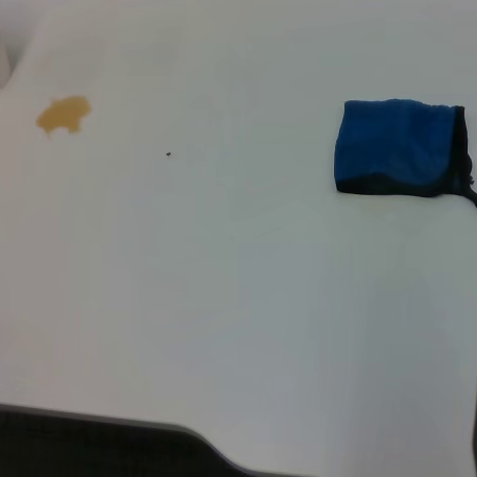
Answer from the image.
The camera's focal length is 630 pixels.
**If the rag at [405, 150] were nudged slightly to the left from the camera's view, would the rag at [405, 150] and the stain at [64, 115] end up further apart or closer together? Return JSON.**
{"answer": "closer together"}

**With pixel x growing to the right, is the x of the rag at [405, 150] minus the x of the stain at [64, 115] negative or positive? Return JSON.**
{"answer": "positive"}

